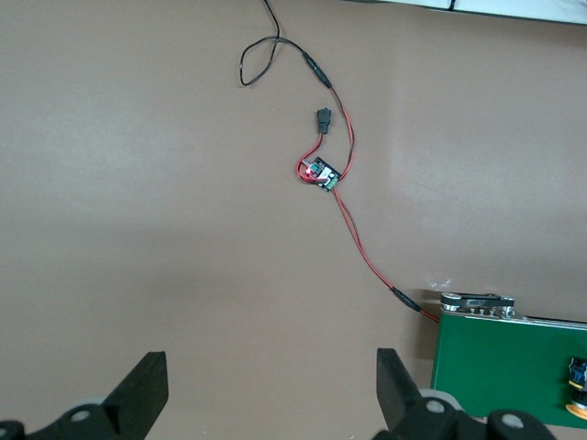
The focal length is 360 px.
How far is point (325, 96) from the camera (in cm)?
56.1
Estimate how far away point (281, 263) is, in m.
0.58
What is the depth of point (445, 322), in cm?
51.9
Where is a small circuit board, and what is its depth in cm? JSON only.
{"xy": [318, 170], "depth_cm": 56.0}
